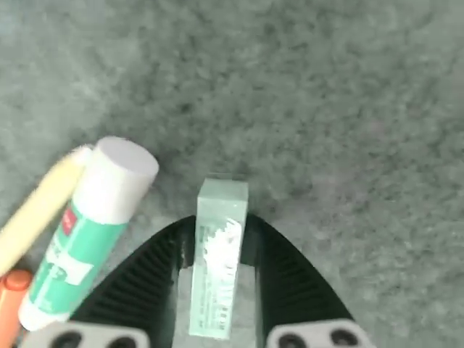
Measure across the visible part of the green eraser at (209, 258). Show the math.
Real span ≈ 1.6 cm
Edge pixels: (194, 257), (239, 260)
Span in the image = √((239 − 194)² + (260 − 257)²) = 45 px
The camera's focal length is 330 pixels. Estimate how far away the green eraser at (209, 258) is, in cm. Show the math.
Distance = focal length × real span ÷ span in the image = 330 × 1.6 ÷ 45 = 11.7 cm
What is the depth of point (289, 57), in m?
0.103
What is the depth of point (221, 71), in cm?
10.6
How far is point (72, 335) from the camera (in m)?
0.072
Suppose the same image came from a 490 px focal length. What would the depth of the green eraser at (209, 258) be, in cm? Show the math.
Distance = focal length × real span ÷ span in the image = 490 × 1.6 ÷ 45 = 17.4 cm
